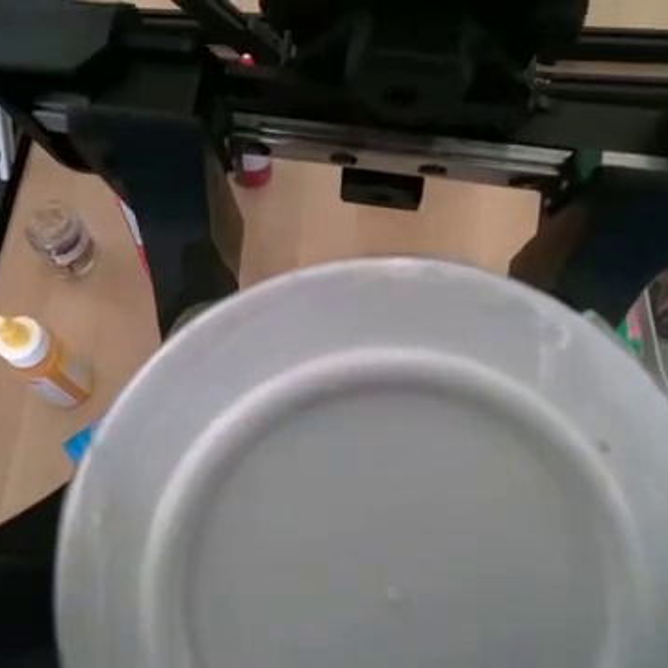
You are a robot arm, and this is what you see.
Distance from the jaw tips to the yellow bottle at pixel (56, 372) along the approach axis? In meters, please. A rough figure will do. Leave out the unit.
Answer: 0.24
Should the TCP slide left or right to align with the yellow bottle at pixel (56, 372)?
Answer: left
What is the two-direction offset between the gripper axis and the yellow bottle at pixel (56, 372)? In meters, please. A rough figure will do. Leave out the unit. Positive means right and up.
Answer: (-0.14, -0.10)
